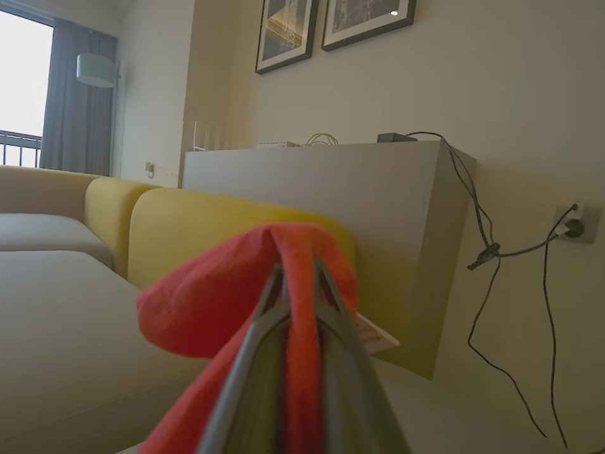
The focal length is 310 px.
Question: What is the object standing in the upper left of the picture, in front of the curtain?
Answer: A floor lamp

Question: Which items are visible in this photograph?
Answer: The photograph shows a sofa, a red cloth held by a gripper, a cabinet, framed pictures, a lamp, a curtain, a window, and electrical cables plugged into a wall outlet.

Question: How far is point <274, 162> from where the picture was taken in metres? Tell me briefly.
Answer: Somewhere near 1.079 m.

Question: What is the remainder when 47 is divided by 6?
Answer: The remainder is 5, because 6 multiplied by 7 is 42 and 47 minus 42 is 5.

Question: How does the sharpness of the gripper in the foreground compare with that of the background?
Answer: The gripper in the foreground appears blurred, whereas the background is comparatively sharper.

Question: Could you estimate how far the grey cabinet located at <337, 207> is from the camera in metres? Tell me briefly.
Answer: Roughly 0.863 m.

